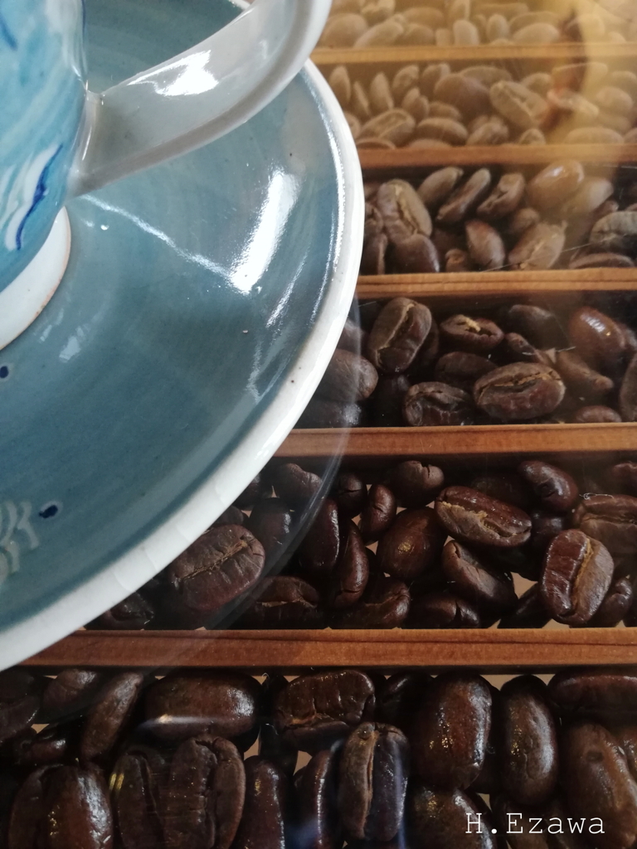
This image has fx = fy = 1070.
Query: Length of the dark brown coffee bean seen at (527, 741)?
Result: ~1.2 cm
